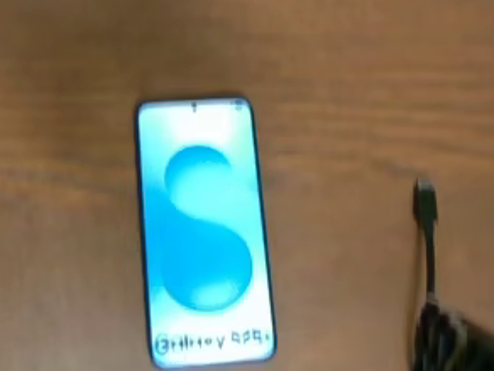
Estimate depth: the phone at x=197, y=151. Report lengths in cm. ~34.2 cm
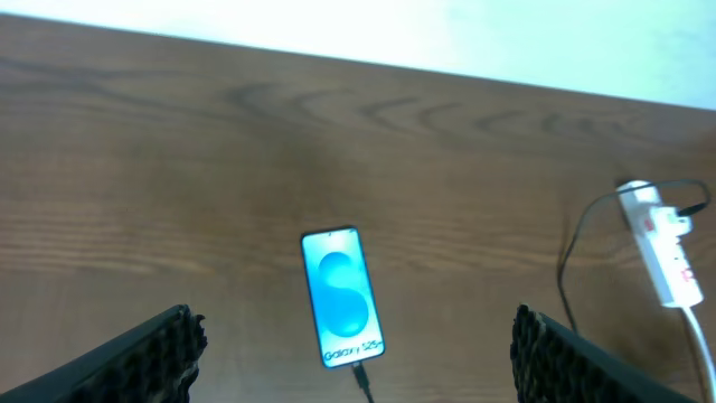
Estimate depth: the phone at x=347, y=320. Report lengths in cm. ~42.7 cm
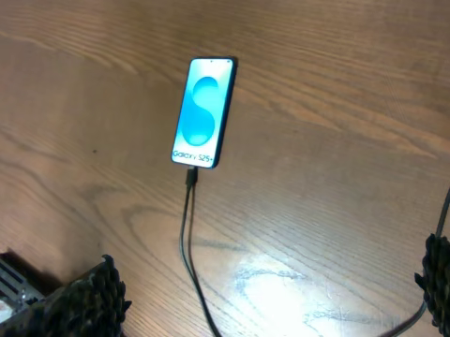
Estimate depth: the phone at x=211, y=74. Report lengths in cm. ~43.2 cm
